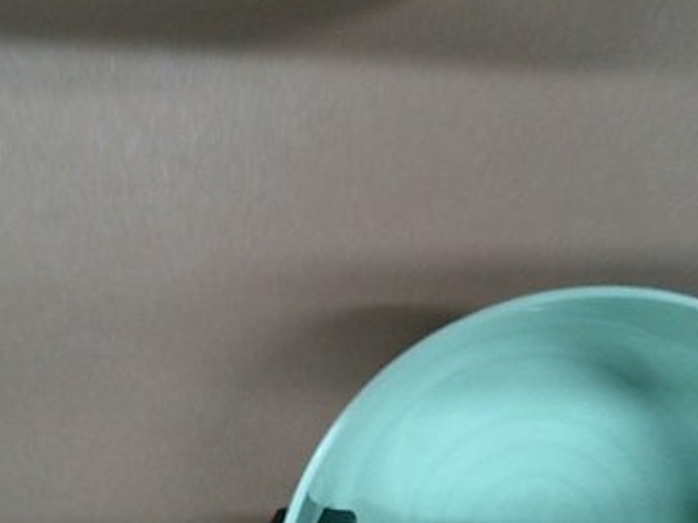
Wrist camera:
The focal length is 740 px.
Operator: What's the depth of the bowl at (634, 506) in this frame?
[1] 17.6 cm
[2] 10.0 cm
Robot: [1] 17.6 cm
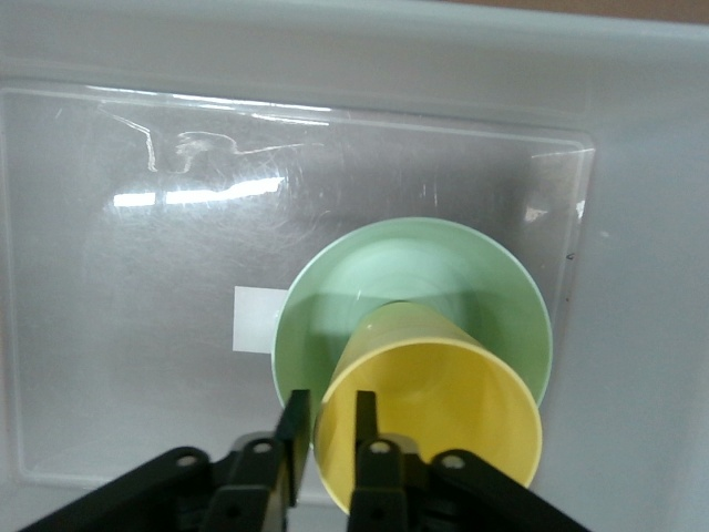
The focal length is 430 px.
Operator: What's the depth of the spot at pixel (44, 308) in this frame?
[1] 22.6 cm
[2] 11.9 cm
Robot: [1] 22.6 cm
